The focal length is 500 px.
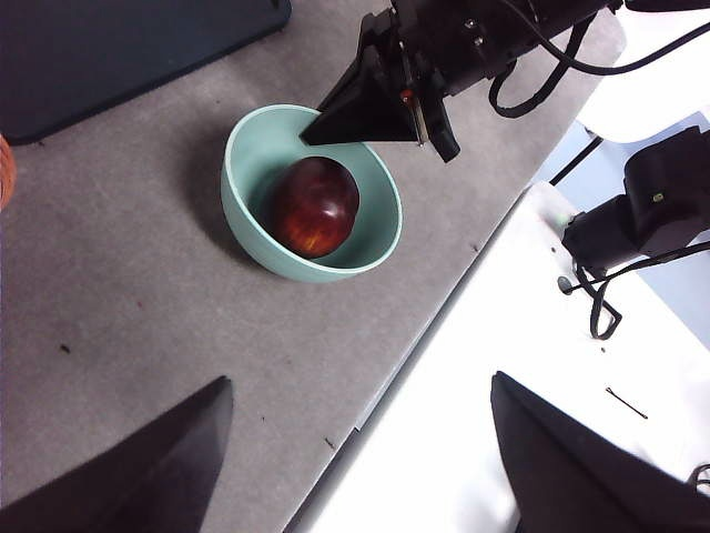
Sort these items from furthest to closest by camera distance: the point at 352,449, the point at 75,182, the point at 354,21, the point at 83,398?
the point at 354,21, the point at 352,449, the point at 75,182, the point at 83,398

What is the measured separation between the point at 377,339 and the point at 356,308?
0.089 feet

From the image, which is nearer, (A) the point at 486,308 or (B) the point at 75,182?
(B) the point at 75,182

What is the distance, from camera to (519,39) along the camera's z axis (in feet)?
0.883

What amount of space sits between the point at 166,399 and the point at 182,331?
1.54 inches

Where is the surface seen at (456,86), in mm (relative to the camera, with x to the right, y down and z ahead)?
(55, -108, 301)

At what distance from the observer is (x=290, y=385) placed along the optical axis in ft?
1.041

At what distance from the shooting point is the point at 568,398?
0.439 meters

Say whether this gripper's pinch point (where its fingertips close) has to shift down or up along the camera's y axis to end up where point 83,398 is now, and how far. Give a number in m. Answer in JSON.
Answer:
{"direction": "down", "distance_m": 0.037}

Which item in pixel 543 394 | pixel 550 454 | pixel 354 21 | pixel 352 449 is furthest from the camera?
pixel 354 21

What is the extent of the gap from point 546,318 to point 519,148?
7.52 inches

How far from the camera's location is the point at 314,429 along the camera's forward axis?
315 millimetres

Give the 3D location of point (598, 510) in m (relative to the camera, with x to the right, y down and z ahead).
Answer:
(0.035, 0.036, 0.075)

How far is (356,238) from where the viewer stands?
345mm

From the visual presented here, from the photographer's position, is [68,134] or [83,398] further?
[68,134]

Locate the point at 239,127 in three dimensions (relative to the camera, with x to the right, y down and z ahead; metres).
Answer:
(-0.073, -0.082, 0.295)

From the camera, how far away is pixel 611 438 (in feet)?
1.474

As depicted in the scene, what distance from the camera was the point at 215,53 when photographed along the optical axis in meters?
0.376

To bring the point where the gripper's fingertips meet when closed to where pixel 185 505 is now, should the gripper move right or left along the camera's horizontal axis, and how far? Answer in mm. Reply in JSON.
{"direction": "left", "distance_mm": 35}

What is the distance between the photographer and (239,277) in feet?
1.069

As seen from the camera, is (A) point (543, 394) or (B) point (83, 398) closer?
(B) point (83, 398)

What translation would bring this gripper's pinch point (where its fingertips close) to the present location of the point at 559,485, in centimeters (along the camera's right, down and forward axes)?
(3.3, 0.8, -3.6)

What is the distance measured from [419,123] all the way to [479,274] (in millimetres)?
174

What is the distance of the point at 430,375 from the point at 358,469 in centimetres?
8.9

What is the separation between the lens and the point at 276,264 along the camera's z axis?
300 millimetres

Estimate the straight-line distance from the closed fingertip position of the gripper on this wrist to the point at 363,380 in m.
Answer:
0.226

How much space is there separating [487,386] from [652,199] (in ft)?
0.676
